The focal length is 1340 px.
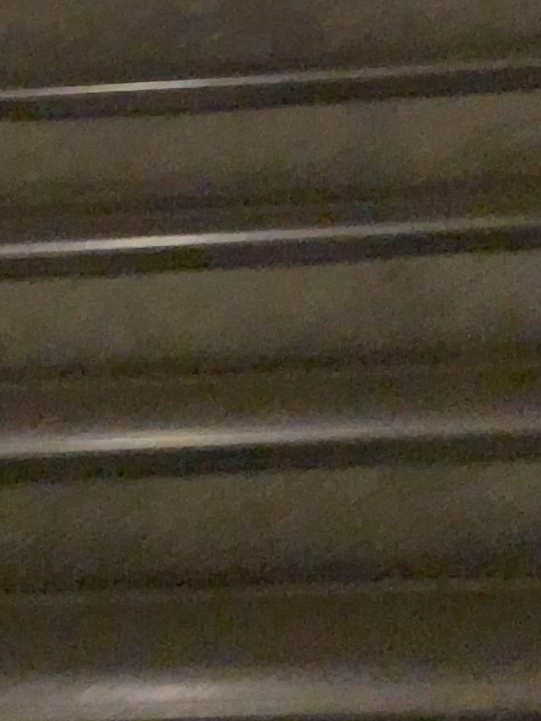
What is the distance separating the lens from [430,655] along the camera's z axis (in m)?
1.24

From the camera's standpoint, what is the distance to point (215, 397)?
4.99 ft

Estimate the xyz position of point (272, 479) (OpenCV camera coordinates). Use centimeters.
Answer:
(0, 12, 139)

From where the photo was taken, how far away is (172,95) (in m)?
1.85

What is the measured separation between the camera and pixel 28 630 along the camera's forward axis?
1324 mm

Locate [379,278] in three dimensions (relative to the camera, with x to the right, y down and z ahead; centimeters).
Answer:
(13, -10, 162)

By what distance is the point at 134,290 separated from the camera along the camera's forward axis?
5.32ft

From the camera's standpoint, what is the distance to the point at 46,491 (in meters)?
1.40

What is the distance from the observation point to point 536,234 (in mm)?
1685

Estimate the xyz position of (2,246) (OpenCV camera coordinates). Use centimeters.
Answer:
(-33, -14, 165)

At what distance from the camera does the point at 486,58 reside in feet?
6.43

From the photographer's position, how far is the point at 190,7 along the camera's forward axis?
2.06m

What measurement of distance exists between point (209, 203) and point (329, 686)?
859 mm
